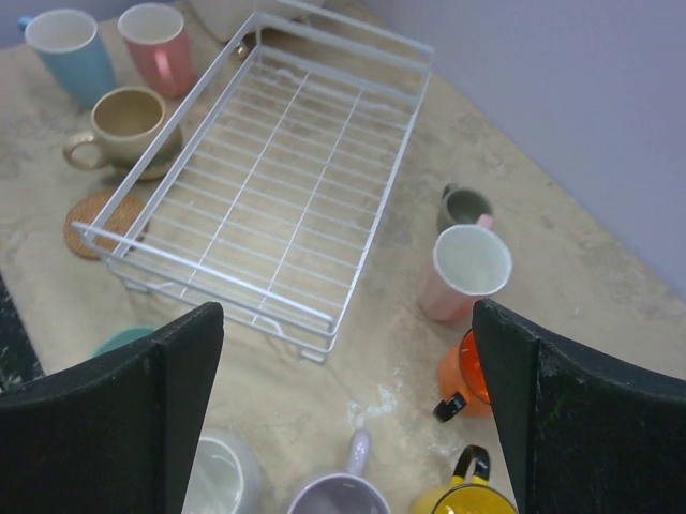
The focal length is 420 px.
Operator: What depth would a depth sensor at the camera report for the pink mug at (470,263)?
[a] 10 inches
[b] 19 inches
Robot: [b]
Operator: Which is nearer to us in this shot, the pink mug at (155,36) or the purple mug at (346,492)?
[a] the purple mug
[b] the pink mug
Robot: [a]
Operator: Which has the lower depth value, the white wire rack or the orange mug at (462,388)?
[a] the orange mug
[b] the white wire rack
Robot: [a]
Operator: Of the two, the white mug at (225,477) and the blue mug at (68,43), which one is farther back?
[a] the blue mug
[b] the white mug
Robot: [a]
